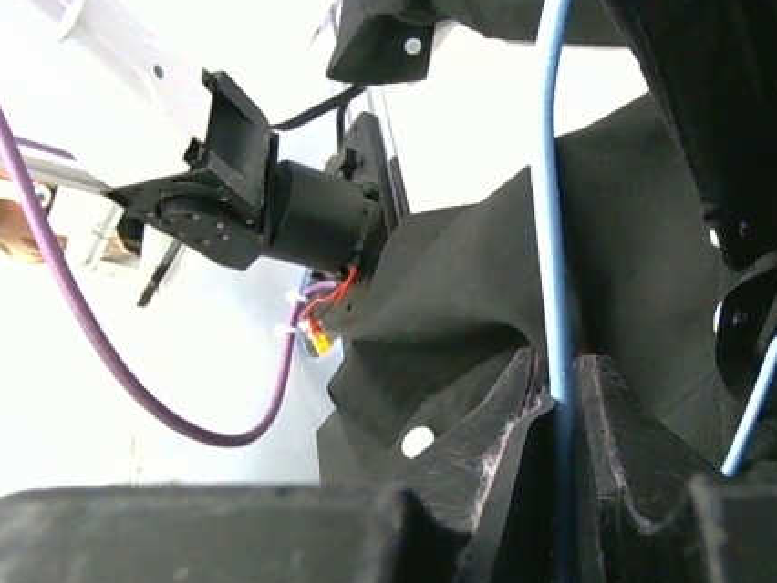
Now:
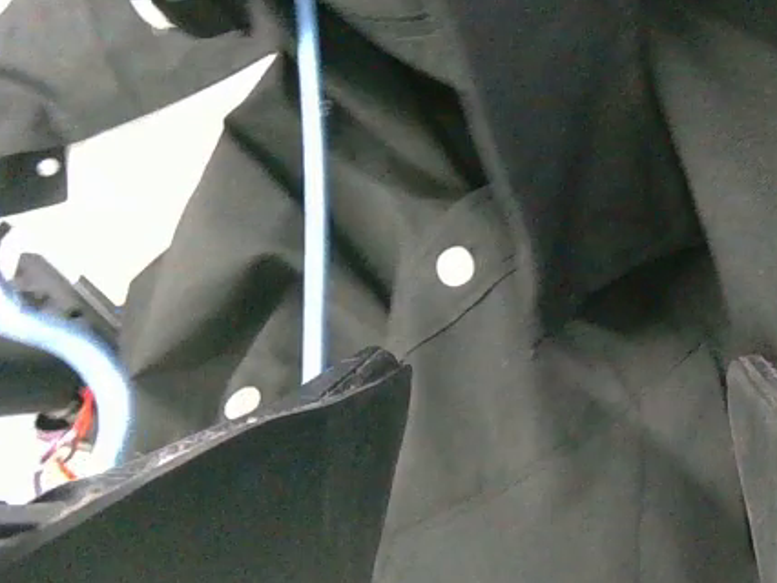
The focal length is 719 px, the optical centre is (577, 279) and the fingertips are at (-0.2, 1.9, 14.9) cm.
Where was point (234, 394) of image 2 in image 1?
[416, 428]
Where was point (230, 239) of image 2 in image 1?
[483, 286]
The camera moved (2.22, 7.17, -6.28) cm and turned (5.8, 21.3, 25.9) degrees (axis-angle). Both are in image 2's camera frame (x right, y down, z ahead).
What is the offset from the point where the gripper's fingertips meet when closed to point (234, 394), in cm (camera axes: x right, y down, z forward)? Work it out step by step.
In image 1: (416, 428)
Lens distortion: small
Without the rotation = (416, 428) rotated by (-5.8, -21.3, -25.9) degrees = (216, 667)
Shift in y = 667 - 394 = 273 px
Pixels from centre = 667 - 279 = 388 px
Depth = (focal length * move down - pixels from centre * move ahead) / shift = (719 * 7.17 - 388 * (-6.28)) / 273 = (5155.23 - (-2436.64)) / 273 = 7591.87 / 273 = 27.8 cm
Right of the camera = (x - centre x) * depth / focal length = (234 - 577) * 27.8 / 719 = -13.3 cm
Down from the camera = (y - centre y) * depth / focal length = (394 - 279) * 27.8 / 719 = 4.4 cm
Offset = (right, down, depth) - fingertips = (-13.3, 4.4, 27.8) - (-0.2, 1.9, 14.9) = (-13.1, 2.5, 12.9) cm
Would the fingertips close on that exact spot? no
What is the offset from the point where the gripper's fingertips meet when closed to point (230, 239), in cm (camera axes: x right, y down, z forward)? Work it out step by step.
In image 1: (483, 286)
Lens distortion: small
Without the rotation = (483, 286) rotated by (-5.8, -21.3, -25.9) degrees = (223, 474)
Shift in y = 474 - 239 = 235 px
Pixels from centre = 474 - 279 = 195 px
Depth = (focal length * move down - pixels from centre * move ahead) / shift = (719 * 7.17 - 195 * (-6.28)) / 235 = (5155.23 - (-1224.6)) / 235 = 6379.83 / 235 = 27.1 cm
Right of the camera = (x - centre x) * depth / focal length = (230 - 577) * 27.1 / 719 = -13.1 cm
Down from the camera = (y - centre y) * depth / focal length = (239 - 279) * 27.1 / 719 = -1.5 cm
Offset = (right, down, depth) - fingertips = (-13.1, -1.5, 27.1) - (-0.2, 1.9, 14.9) = (-12.9, -3.4, 12.2) cm
Would the fingertips close on that exact spot? no
